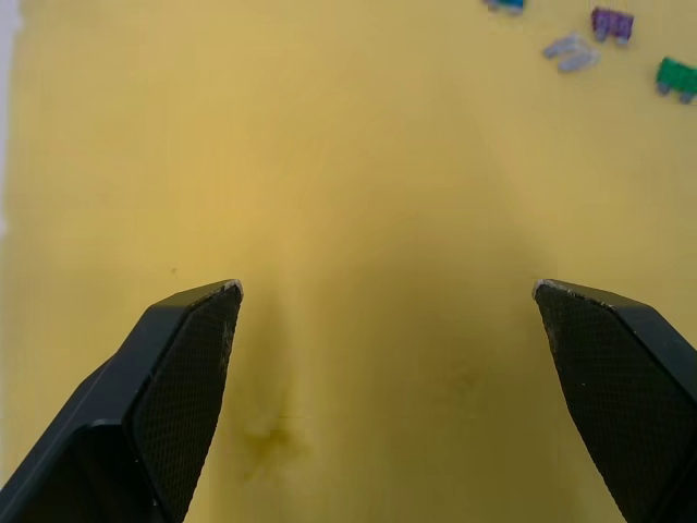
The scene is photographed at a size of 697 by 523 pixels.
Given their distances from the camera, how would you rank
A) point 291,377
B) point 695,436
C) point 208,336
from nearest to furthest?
point 695,436, point 208,336, point 291,377

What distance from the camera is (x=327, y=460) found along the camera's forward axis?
4.04 inches

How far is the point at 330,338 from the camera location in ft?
0.380

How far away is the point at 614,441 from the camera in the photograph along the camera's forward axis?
0.239 feet

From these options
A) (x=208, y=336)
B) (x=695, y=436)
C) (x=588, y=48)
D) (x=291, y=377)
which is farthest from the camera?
(x=588, y=48)

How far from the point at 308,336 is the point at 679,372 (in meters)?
0.080

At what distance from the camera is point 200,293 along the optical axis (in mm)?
87

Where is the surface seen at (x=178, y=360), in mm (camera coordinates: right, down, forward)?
(-27, 15, 67)

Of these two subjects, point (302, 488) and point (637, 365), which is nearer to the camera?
point (637, 365)

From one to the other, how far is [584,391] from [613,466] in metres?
0.014

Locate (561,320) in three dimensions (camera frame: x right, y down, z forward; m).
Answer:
(0.046, 0.013, 0.093)

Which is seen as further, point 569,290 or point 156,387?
point 569,290

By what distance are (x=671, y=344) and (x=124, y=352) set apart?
0.279ft

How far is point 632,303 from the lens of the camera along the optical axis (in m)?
0.077

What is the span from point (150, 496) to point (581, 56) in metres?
0.212

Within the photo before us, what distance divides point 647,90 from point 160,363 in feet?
0.704

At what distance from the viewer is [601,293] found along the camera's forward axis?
84mm

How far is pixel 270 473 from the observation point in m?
0.100

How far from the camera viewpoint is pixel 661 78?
0.584 ft

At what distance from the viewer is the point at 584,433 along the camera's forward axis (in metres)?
0.083

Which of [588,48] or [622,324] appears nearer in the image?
[622,324]

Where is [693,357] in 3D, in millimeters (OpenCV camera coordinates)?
(52, 14, 64)
